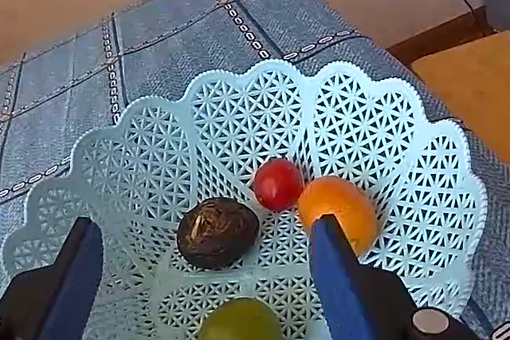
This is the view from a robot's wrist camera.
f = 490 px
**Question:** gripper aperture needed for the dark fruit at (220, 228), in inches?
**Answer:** About 1.6in.

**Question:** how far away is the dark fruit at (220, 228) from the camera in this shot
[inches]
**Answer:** About 9.1in.

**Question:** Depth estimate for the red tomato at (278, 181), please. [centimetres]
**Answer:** About 25.2cm.

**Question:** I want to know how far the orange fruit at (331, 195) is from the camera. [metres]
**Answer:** About 0.213m.

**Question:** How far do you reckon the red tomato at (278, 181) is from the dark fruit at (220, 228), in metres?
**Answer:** About 0.042m.

